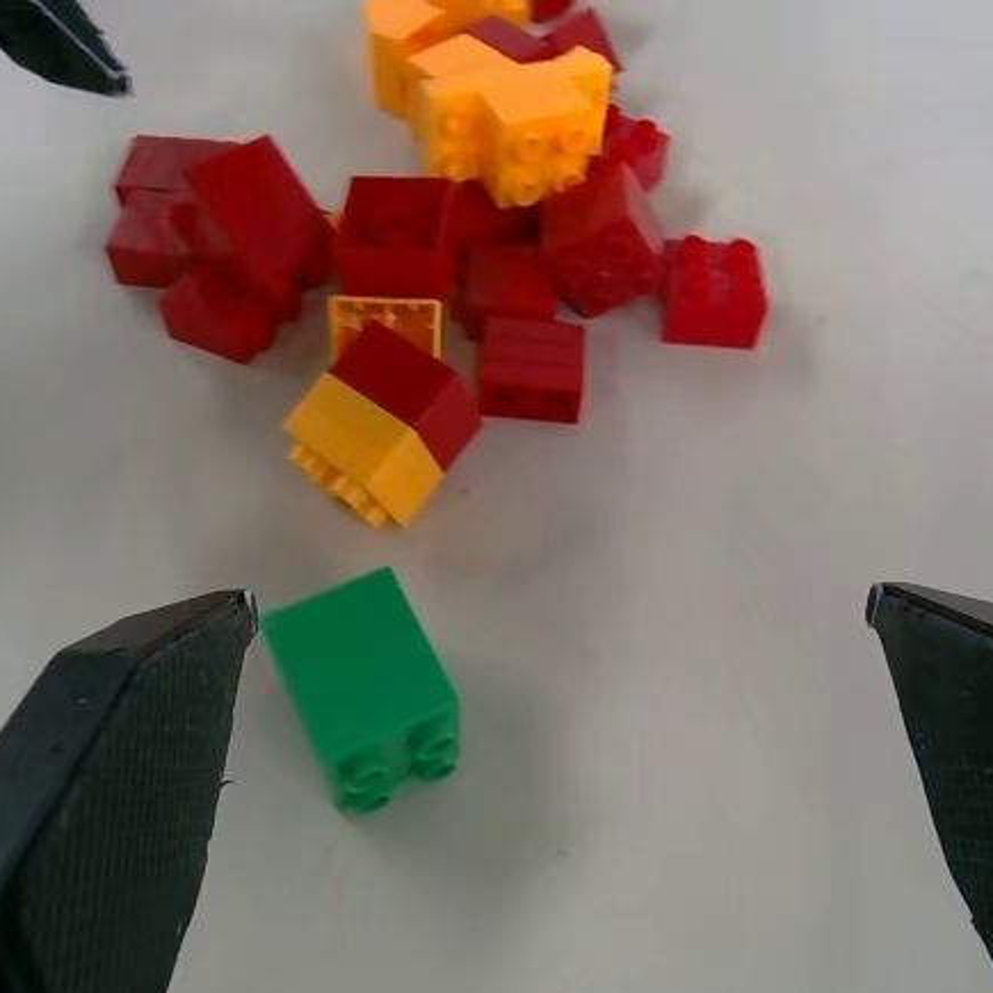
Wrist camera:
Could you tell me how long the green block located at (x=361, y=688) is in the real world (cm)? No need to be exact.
About 4 centimeters.
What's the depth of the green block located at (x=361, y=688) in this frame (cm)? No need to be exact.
Approximately 18 centimeters.
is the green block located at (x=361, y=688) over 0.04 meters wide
No.
